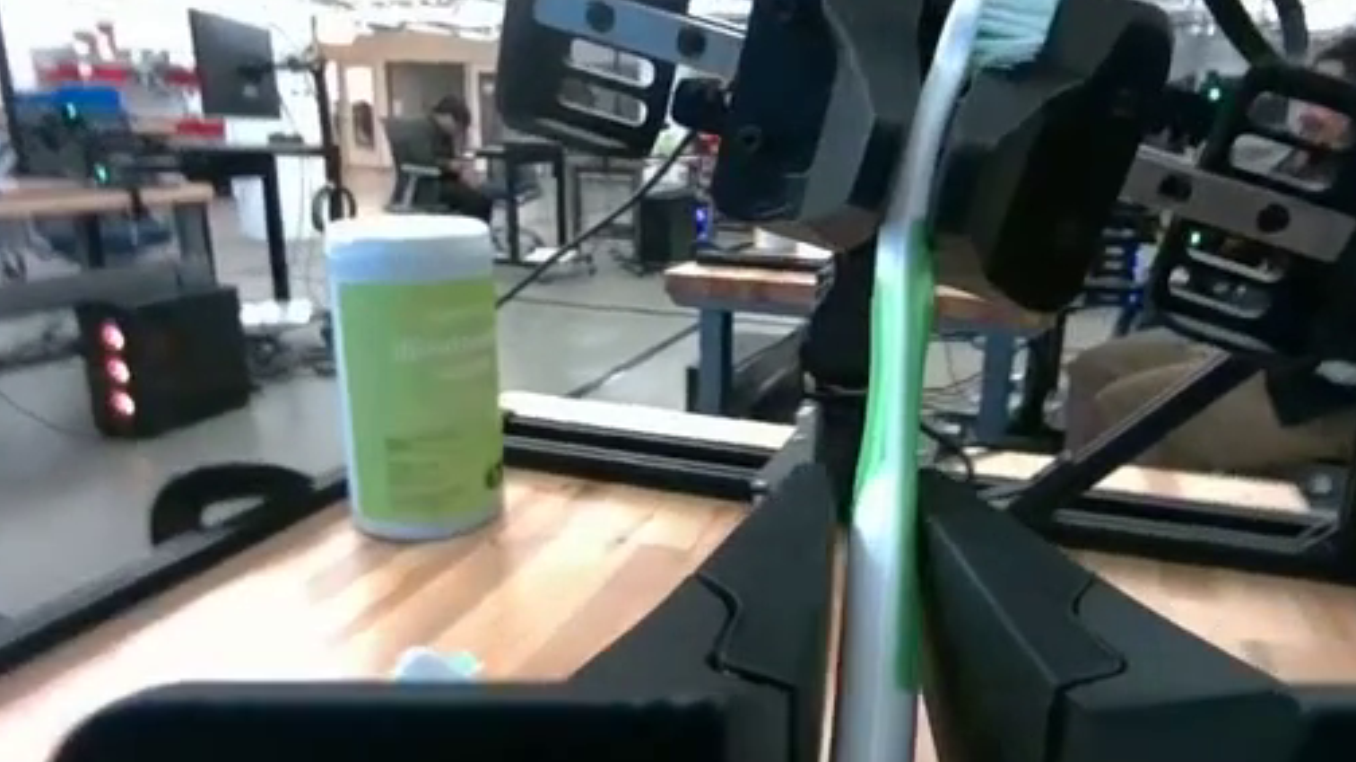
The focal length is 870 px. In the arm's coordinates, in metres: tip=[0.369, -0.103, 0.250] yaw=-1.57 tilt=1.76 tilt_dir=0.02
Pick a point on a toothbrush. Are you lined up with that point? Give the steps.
Toothbrush: pixel (994, 33)
Going straight down, the gripper lands at: (869, 520)
Offset right in the picture: about 0.020 m
Offset up in the picture: about 0.068 m
Picture right, in the arm's axes = (cos(yaw), sin(yaw)) = (cos(-1.57), sin(-1.57)) = (0.001, -1.000)
Picture up, in the arm's axes = (-sin(yaw), cos(yaw)) = (1.000, 0.001)
Move = offset right * picture right + offset up * picture up = 0.020 * (0.001, -1.000) + 0.068 * (1.000, 0.001) = (0.068, -0.020) m
Target = tip + move = (0.369, -0.103) + (0.068, -0.020) = (0.437, -0.123) m
Distance to move = sqrt(0.068^2 + (-0.020)^2) = 0.071 m
Lined up (within 0.02 m)? 0.071 >= 0.02, so no
